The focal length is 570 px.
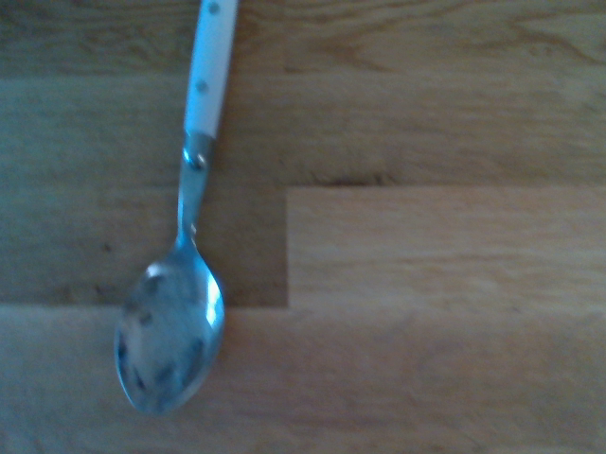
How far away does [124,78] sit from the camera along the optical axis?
273 millimetres

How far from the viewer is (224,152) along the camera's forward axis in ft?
0.865

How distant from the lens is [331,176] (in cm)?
25.8

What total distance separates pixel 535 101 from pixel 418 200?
0.068m

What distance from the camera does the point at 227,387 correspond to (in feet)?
0.820

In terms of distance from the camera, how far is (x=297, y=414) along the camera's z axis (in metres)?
0.246

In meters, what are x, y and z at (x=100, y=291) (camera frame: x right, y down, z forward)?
(-0.091, 0.029, 0.260)

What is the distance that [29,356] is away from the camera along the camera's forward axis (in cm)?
25.9

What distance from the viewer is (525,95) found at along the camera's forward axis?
25.6 centimetres

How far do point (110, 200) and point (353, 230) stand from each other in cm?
11.3

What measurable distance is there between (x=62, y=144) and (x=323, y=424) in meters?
0.175

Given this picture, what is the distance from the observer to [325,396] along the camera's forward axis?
24.6cm

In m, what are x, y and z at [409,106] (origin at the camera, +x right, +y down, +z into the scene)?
(0.048, -0.055, 0.260)

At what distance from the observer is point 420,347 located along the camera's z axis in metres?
0.245

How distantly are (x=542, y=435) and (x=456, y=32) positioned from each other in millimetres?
178

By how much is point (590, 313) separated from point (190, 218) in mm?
175

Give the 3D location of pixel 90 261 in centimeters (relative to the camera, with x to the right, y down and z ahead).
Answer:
(-9.6, 1.5, 26.3)

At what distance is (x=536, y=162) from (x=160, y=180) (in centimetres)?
16.8
